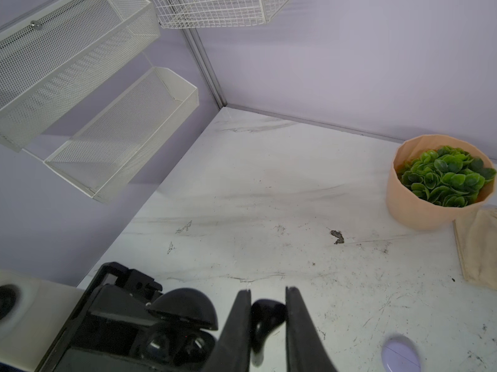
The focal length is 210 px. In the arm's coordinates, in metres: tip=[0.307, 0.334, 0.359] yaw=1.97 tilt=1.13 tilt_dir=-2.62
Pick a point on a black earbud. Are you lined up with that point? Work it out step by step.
Black earbud: at (267, 318)
Spot straight below the gripper: (264, 299)
Error right in the picture ≈ 0.002 m
Error up in the picture ≈ -0.007 m
Picture right, in the arm's axes = (cos(yaw), sin(yaw)) = (cos(1.97), sin(1.97)) = (-0.389, 0.921)
Picture up, in the arm's axes = (-sin(yaw), cos(yaw)) = (-0.921, -0.389)
Move = error right · picture right + error up · picture up = 0.002 · (-0.389, 0.921) + (-0.007) · (-0.921, -0.389) = (0.006, 0.005) m
Goal = tip + move = (0.307, 0.334) + (0.006, 0.005) = (0.313, 0.339) m
Length of the move = √(0.006² + 0.005²) = 0.008 m
Lined up (within 0.02 m)? 0.008 < 0.02, so yes
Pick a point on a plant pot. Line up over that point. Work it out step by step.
Plant pot: at (424, 206)
Spot straight below the gripper: (264, 299)
Error right in the picture ≈ 0.192 m
Error up in the picture ≈ 0.141 m
Picture right, in the arm's axes = (cos(yaw), sin(yaw)) = (cos(1.97), sin(1.97)) = (-0.389, 0.921)
Picture up, in the arm's axes = (-sin(yaw), cos(yaw)) = (-0.921, -0.389)
Move = error right · picture right + error up · picture up = 0.192 · (-0.389, 0.921) + 0.141 · (-0.921, -0.389) = (-0.205, 0.122) m
Goal = tip + move = (0.307, 0.334) + (-0.205, 0.122) = (0.102, 0.456) m
Length of the move = √((-0.205)² + 0.122²) = 0.239 m
Lined up before moving (within 0.02 m)? 0.239 ≥ 0.02, so no
